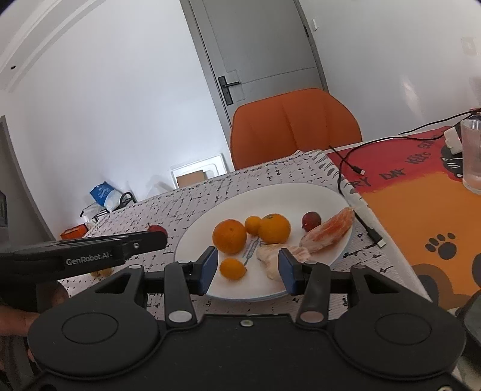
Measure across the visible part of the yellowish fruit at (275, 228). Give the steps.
Physical size ≈ 3.6 cm
Edge pixels: (258, 228), (290, 228)
Size in the image = 290 − 258 = 32 px
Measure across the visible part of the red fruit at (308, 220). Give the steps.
Physical size ≈ 2.3 cm
Edge pixels: (302, 225), (319, 215)
Size in the image = √((319 − 302)² + (225 − 215)²) = 20 px
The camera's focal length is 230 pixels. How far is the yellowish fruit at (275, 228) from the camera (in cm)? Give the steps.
Depth = focal length × physical size ÷ size in the image = 230 × 3.6 ÷ 32 = 25.9 cm
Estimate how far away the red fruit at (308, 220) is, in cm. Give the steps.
Depth = focal length × physical size ÷ size in the image = 230 × 2.3 ÷ 20 = 26.4 cm
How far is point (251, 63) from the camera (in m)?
1.472
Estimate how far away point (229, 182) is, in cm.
50.7
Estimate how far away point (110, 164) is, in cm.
181.2
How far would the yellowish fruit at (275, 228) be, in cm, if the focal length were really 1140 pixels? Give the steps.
Depth = focal length × physical size ÷ size in the image = 1140 × 3.6 ÷ 32 = 128.2 cm
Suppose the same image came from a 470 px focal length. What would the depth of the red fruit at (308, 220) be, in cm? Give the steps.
Depth = focal length × physical size ÷ size in the image = 470 × 2.3 ÷ 20 = 54.0 cm
